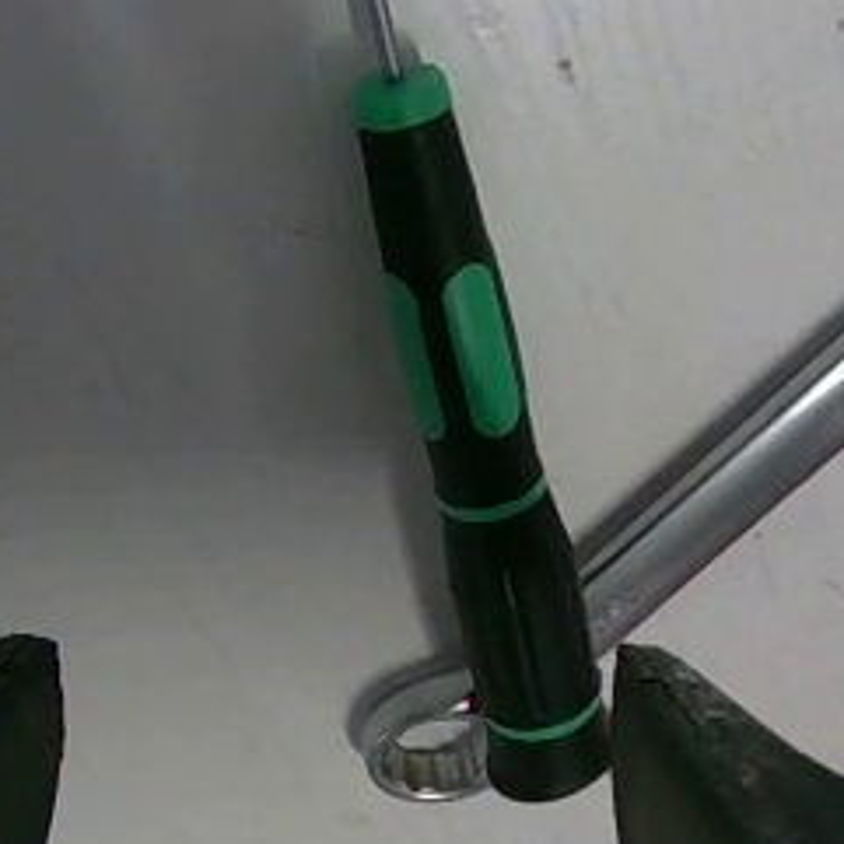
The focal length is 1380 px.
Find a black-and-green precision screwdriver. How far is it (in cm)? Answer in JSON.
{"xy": [513, 569], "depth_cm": 16.5}
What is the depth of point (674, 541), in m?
0.187
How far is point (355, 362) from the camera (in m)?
0.163
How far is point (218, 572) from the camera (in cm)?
18.0
